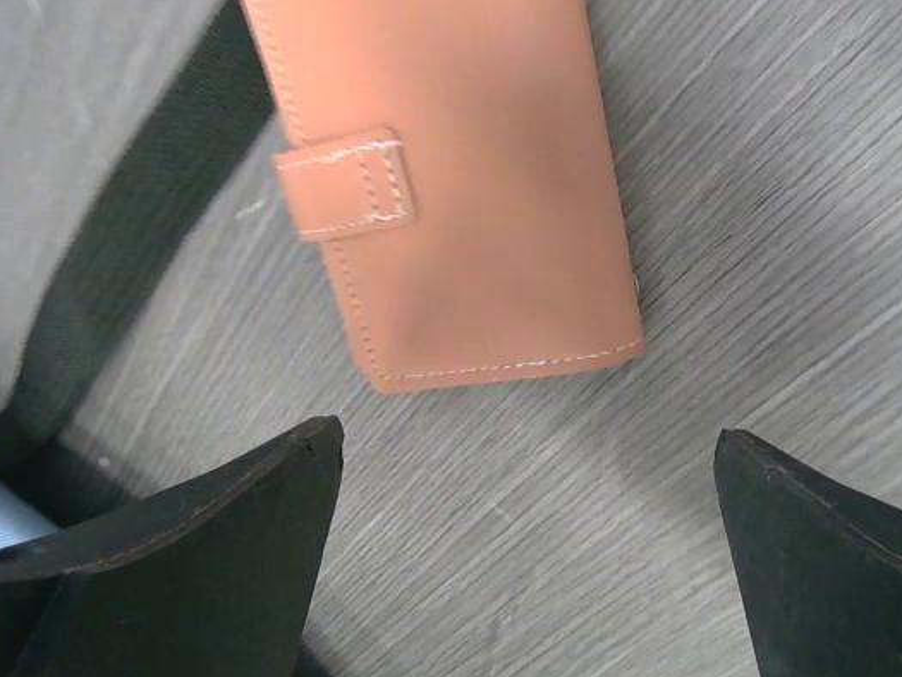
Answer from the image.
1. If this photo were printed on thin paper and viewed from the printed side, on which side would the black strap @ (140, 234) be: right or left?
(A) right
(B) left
B
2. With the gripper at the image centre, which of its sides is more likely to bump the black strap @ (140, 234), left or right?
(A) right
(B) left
B
